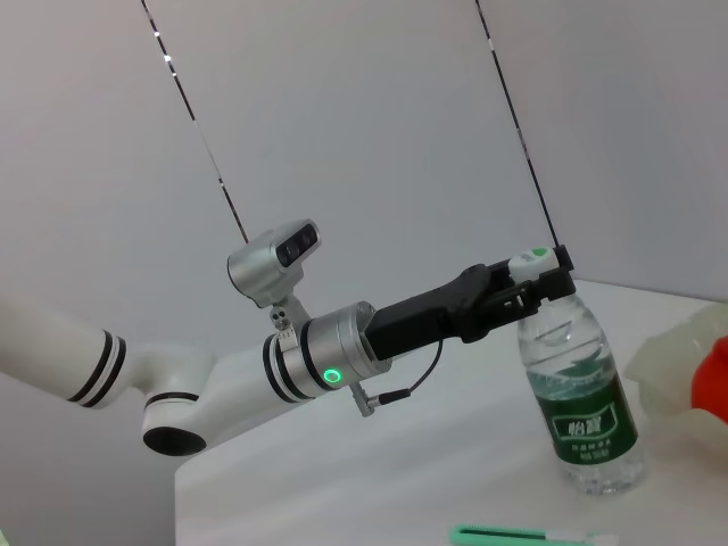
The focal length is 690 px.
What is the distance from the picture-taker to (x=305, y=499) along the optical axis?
0.65m

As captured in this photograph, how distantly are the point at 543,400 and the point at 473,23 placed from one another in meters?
0.64

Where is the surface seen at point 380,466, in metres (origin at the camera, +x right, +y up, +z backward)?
(0.009, -0.184, -0.661)

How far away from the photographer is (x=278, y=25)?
0.87 meters

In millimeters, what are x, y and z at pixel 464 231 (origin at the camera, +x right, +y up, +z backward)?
(132, 61, -974)

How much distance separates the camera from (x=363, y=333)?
51.4 cm

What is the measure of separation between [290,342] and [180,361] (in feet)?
0.33

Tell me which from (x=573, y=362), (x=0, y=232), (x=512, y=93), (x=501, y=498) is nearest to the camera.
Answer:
(x=573, y=362)

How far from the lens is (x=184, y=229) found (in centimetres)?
86.3

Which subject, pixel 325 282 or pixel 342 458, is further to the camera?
pixel 325 282

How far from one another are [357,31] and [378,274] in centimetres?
32.1

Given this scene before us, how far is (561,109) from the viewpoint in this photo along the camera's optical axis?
87.0 centimetres

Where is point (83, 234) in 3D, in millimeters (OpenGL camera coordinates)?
(-343, 48, -829)

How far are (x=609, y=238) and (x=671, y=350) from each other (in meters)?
0.35

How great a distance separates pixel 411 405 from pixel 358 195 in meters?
0.30

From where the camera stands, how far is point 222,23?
85.4 cm

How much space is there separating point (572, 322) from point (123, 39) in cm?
63.8

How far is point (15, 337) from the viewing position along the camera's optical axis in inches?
19.44

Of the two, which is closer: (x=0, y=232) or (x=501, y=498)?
(x=501, y=498)

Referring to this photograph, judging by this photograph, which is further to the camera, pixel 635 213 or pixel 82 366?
pixel 635 213

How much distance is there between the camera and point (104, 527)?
0.86 meters

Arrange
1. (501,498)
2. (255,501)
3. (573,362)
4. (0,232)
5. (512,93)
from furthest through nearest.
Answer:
(512,93)
(0,232)
(255,501)
(501,498)
(573,362)

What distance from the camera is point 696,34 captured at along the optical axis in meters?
0.63
